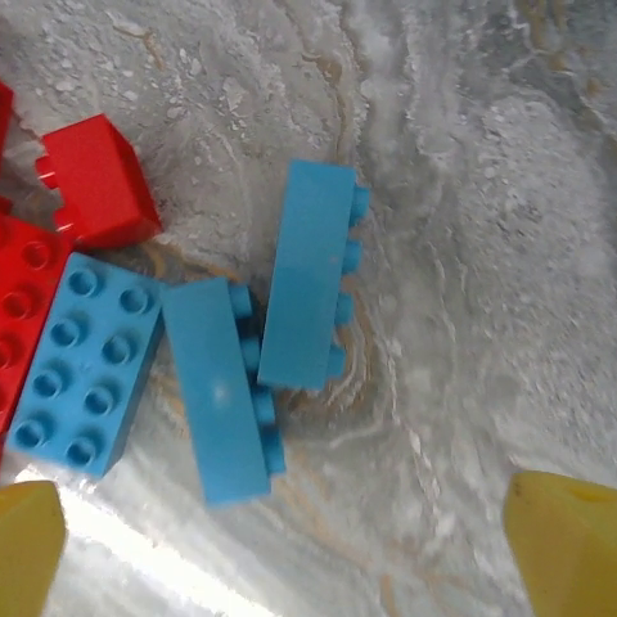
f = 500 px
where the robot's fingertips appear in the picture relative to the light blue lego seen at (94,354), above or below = Below.
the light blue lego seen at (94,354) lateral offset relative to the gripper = 56 millimetres left.
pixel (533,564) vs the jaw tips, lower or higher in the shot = Lower.
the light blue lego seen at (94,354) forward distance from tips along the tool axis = 62 millimetres.
